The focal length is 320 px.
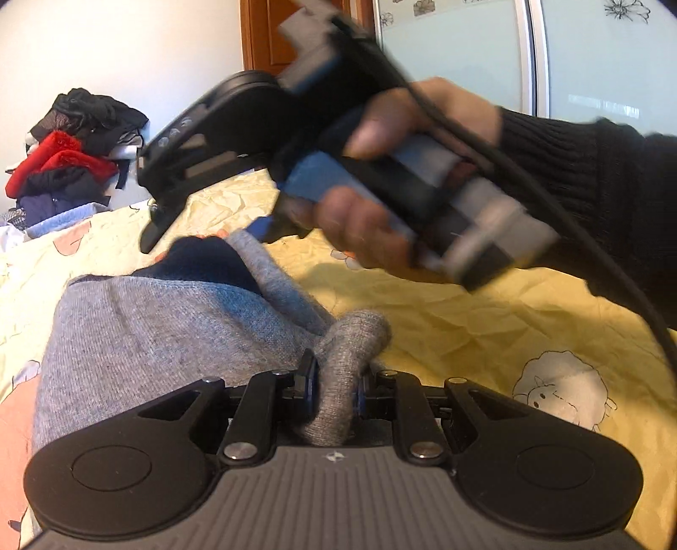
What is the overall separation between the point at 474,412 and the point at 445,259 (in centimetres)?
6.2

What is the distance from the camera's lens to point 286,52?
1.87 meters

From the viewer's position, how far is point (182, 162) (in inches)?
5.36

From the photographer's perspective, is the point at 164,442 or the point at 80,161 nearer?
the point at 164,442

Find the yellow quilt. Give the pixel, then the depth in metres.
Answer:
(487, 322), 0.200 metres

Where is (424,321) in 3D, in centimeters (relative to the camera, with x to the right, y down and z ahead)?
(6.2, 2.7, 20.8)

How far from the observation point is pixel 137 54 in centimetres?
142.7

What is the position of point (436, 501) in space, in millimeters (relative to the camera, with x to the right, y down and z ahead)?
(18, 39, 44)

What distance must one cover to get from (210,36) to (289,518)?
99.21 inches

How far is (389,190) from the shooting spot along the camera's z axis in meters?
0.12

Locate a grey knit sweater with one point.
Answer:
[148,330]

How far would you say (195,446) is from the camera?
57mm

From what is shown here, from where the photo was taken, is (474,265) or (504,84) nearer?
(474,265)

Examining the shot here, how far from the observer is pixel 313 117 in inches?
5.56

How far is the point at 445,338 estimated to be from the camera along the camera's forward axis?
0.632 ft

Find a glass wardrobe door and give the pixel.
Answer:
[593,64]

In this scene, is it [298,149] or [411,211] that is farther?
[298,149]

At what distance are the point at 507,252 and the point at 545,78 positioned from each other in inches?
34.16

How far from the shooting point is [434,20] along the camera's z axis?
80.1 centimetres

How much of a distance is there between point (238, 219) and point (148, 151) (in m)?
0.29
